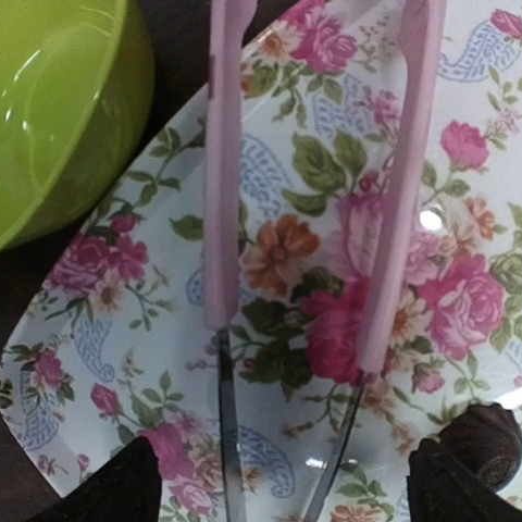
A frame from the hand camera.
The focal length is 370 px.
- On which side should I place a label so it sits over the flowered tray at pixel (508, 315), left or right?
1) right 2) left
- 1
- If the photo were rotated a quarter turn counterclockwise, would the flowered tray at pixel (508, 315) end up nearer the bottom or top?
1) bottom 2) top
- 2
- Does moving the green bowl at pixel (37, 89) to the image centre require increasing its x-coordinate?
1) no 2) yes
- 2
